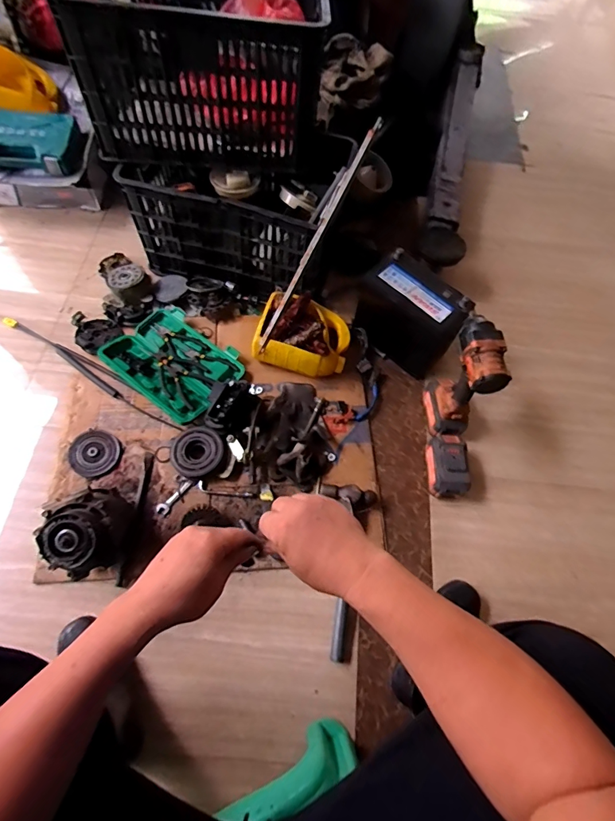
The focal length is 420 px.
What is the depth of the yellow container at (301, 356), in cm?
102.3
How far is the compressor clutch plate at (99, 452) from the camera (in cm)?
94.6
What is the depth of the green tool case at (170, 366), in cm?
103.2
